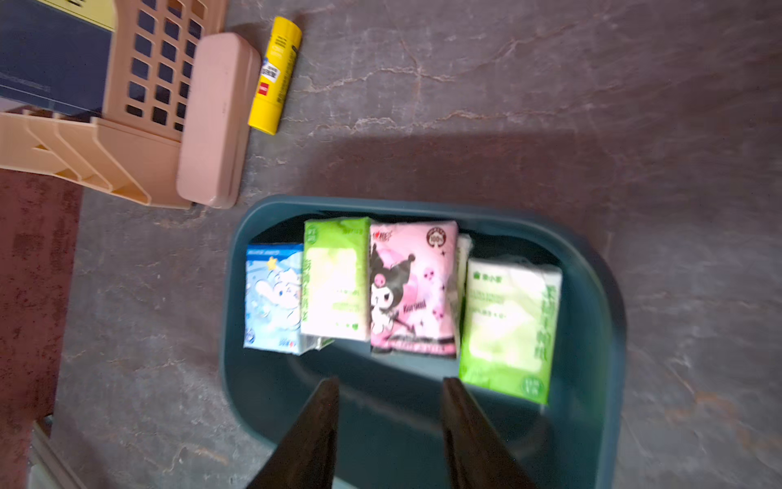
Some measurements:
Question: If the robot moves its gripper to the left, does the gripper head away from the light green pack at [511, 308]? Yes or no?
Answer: yes

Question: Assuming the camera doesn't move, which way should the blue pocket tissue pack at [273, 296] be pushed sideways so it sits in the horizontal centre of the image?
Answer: right

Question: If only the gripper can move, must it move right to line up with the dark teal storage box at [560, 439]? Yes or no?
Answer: yes

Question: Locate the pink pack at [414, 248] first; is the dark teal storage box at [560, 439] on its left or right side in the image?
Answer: right

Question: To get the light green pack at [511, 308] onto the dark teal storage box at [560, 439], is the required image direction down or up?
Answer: down

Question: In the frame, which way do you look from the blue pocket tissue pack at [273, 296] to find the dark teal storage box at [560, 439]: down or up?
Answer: down

